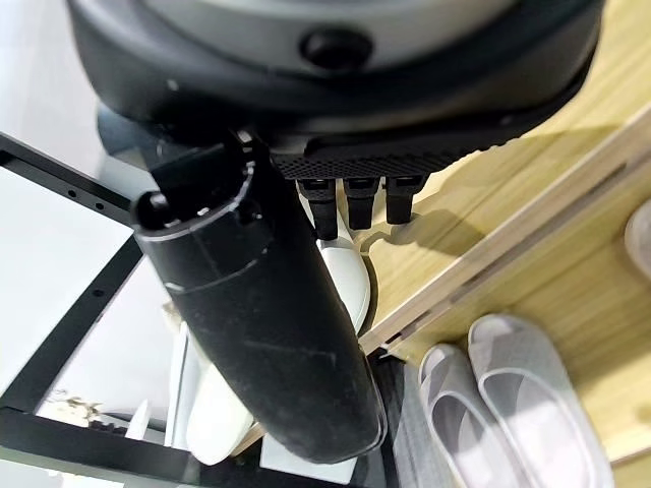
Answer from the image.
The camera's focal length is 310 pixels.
<question>I need to know: is the point at (529,53) nearer the camera than the point at (379,400) is? Answer yes or no.</question>
<answer>Yes</answer>
<question>The point at (555,210) — depth?</question>
<answer>About 0.133 meters</answer>
<question>Give me the depth of the point at (546,150).</question>
<answer>About 0.139 meters</answer>
<question>Is distance camera to the point at (424,267) smaller than 0.3 meters? Answer yes or no.</question>
<answer>Yes</answer>
<question>Compute the depth of the point at (331,120) in camera coordinates.</question>
<answer>About 0.050 meters</answer>
<question>I'm checking: the point at (136,68) further than 0.068 meters from the camera? Answer yes or no.</question>
<answer>No</answer>
